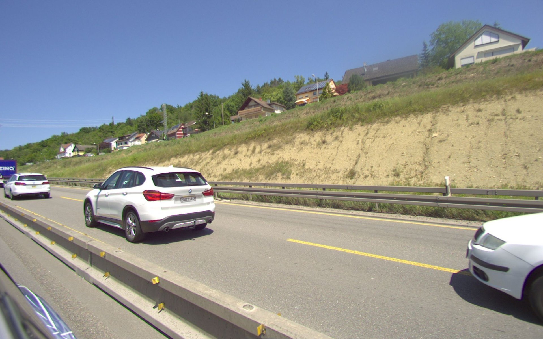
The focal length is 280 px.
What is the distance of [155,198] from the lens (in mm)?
5220

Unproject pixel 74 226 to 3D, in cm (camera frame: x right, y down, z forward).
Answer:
(-550, 160, 807)

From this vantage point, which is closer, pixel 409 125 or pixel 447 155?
pixel 447 155

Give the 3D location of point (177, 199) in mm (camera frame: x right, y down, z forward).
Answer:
(-1532, 507, 4818)

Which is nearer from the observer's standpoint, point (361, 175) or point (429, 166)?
point (429, 166)

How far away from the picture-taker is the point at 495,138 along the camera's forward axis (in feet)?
42.2

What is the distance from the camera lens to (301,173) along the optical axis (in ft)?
56.6

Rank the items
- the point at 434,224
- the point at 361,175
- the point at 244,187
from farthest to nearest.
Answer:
the point at 361,175 → the point at 434,224 → the point at 244,187

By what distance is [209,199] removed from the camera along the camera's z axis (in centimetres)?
496

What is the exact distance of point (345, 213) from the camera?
950 cm

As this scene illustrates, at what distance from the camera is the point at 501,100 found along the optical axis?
49.3 feet

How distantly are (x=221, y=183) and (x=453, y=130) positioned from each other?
1373 centimetres

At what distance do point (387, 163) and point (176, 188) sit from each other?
12.6 metres

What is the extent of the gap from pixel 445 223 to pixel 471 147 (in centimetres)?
767

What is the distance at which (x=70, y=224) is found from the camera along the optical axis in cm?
827

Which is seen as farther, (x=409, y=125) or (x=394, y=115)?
(x=394, y=115)

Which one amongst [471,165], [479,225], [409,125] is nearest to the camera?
[479,225]

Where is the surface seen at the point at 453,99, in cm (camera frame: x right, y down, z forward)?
(1131, -406, 1713)

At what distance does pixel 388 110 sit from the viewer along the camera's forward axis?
63.1 feet

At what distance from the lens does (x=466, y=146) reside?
1320 cm

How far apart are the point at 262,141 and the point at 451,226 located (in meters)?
18.4

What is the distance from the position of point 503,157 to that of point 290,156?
38.0 ft

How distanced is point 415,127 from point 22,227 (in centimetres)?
1784
